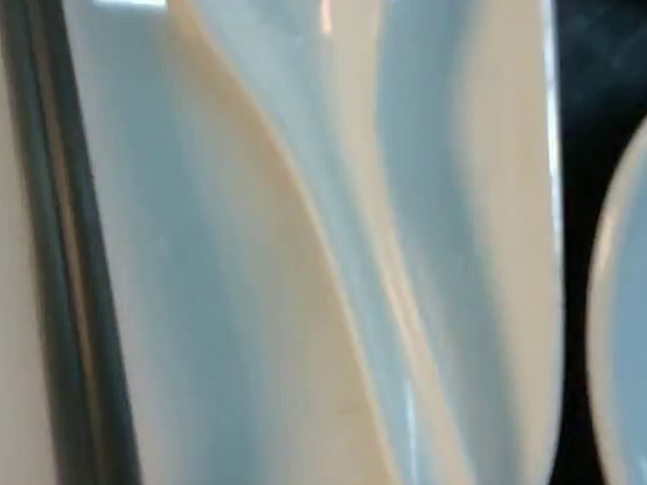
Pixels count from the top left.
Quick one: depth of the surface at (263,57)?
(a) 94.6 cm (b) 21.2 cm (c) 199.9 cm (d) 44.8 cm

b

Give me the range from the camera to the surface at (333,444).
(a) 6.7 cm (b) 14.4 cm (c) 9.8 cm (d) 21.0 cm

d

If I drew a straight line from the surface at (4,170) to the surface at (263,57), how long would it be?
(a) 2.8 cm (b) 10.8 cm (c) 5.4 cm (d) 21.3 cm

c

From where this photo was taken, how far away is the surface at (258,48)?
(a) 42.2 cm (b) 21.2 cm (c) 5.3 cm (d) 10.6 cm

b

